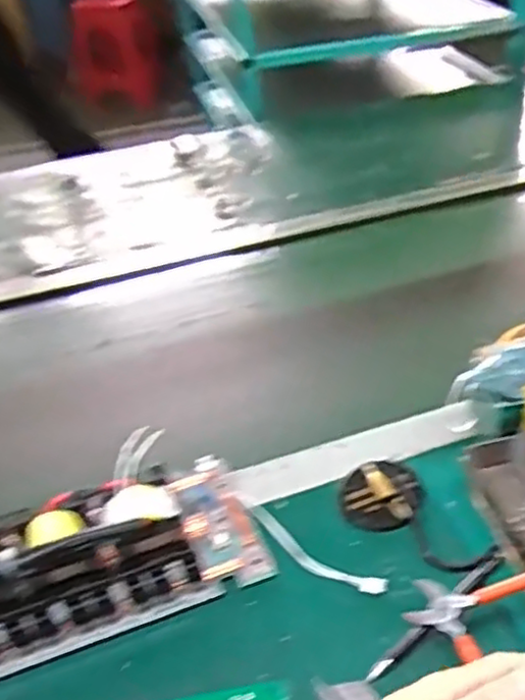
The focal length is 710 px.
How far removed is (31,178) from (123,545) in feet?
2.851

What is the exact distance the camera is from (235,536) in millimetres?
536

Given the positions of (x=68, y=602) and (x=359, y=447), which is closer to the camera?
(x=68, y=602)

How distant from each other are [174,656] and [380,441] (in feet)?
0.855

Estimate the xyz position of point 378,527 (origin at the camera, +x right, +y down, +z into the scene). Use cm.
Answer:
(9.1, 14.1, 53.8)

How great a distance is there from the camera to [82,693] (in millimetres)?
455

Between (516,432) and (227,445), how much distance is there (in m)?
0.266

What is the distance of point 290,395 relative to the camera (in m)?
0.739

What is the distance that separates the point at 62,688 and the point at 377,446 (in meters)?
0.316

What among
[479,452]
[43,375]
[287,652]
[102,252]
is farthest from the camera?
[102,252]

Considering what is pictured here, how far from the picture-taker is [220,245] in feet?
3.323

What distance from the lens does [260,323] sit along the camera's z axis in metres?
0.852

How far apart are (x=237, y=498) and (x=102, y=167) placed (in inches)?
30.99

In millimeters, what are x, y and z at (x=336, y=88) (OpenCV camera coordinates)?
(208, -653, 2000)

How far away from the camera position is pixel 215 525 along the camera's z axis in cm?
55.1

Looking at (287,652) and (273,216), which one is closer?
(287,652)

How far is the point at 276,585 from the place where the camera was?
49.9cm

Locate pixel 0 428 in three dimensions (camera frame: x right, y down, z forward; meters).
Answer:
(-0.241, 0.081, 0.710)

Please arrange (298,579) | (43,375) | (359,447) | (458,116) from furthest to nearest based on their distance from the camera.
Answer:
(458,116) → (43,375) → (359,447) → (298,579)

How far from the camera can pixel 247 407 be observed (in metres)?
0.728

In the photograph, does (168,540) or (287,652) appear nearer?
(287,652)

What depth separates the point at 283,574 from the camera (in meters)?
0.505

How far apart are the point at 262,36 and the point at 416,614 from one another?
1871 millimetres
